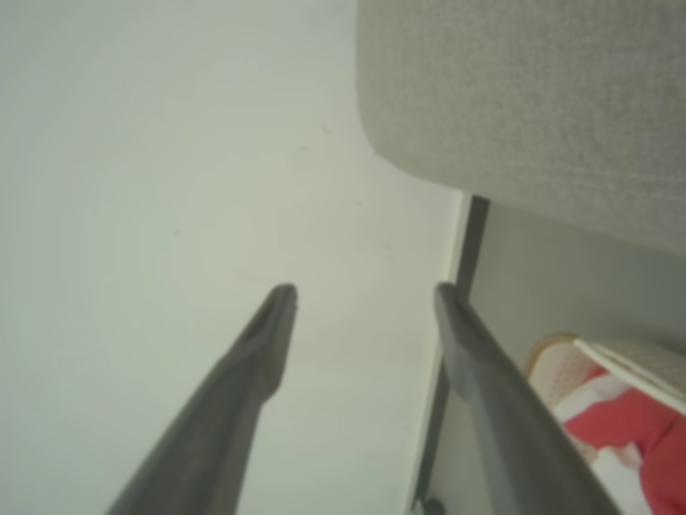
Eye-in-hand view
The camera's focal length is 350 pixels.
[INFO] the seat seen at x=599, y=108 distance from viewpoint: 12.0 centimetres.
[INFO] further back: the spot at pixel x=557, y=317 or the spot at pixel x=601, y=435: The spot at pixel x=557, y=317.
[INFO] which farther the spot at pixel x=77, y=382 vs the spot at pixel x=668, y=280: The spot at pixel x=77, y=382.
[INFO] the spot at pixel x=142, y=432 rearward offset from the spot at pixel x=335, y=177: 11.5 centimetres.
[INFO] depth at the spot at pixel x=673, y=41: 8.8 centimetres.
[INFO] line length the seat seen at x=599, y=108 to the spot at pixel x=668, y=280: 39.3 centimetres.
